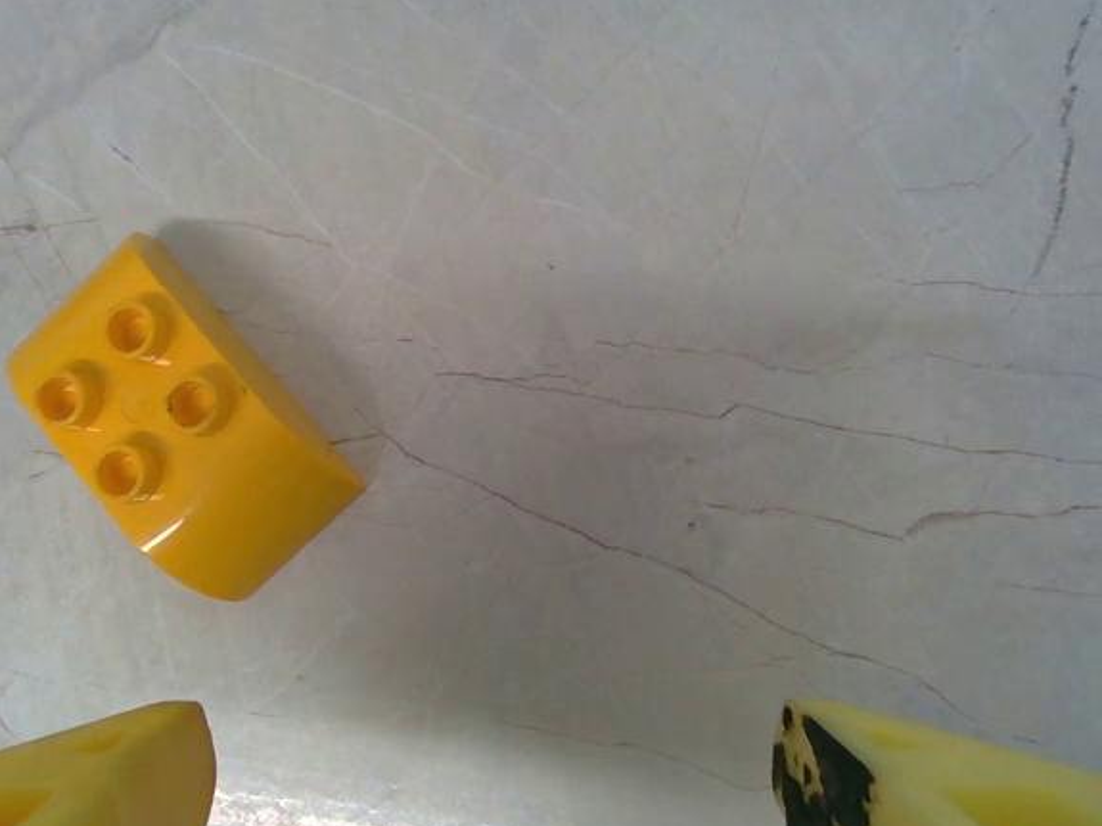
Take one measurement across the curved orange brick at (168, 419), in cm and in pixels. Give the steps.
Real size ≈ 5.8 cm
Endpoints: (67, 301), (288, 558)
Size in pixels = √((288 - 67)² + (558 - 301)²) = 339 px
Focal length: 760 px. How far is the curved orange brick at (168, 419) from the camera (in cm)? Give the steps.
Depth = focal length × real size / size in pixels = 760 × 5.8 / 339 = 13.0 cm
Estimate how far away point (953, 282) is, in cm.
12.3
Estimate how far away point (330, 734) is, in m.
0.134
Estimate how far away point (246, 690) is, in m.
0.137
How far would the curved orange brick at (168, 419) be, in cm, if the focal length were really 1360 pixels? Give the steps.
Depth = focal length × real size / size in pixels = 1360 × 5.8 / 339 = 23.3 cm
